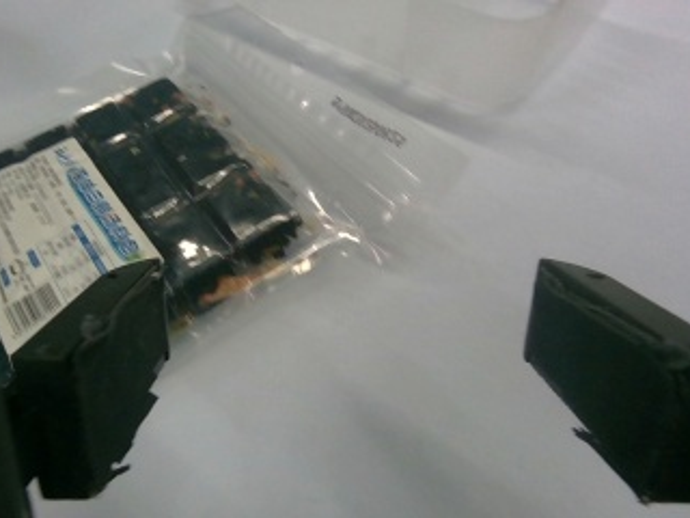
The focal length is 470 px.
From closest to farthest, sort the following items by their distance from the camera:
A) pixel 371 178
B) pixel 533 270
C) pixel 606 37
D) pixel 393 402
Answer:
pixel 393 402, pixel 533 270, pixel 371 178, pixel 606 37

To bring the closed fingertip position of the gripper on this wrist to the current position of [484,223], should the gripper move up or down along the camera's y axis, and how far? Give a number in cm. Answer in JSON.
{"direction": "up", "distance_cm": 2.2}

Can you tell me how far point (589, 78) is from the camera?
0.266 m

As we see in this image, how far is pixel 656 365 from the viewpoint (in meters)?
0.068

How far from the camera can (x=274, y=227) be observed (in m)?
0.180

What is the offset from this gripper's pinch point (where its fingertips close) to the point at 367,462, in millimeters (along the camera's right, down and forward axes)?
(7, 60, 41)

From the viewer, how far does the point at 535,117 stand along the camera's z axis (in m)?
0.248

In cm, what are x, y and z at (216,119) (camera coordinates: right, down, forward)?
(-6.2, -6.7, 22.0)

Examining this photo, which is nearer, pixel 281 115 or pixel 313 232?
pixel 313 232

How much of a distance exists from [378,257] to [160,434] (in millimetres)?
107

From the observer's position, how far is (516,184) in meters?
0.222

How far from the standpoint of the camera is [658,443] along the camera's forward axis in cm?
6.8

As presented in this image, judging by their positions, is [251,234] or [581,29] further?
[581,29]

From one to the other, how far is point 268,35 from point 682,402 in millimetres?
297

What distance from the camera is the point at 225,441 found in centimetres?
15.7

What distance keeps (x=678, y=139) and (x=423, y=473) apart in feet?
0.670

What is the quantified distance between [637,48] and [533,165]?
121mm

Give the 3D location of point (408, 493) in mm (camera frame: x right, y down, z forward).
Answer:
(20, 74, 149)

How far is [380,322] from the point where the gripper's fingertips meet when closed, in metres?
0.073

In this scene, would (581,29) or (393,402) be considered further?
(581,29)

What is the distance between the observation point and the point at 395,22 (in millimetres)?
254

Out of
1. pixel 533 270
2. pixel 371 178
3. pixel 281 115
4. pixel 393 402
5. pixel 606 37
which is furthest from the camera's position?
pixel 606 37

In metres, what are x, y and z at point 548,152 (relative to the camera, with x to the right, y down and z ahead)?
(0.098, -0.052, 0.234)

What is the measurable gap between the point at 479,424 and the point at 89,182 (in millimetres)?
182

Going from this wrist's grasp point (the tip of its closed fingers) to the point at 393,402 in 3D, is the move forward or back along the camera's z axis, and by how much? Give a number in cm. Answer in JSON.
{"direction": "forward", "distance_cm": 5.2}

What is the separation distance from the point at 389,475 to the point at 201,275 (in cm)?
9.4

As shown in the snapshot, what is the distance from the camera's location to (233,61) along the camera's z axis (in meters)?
0.280
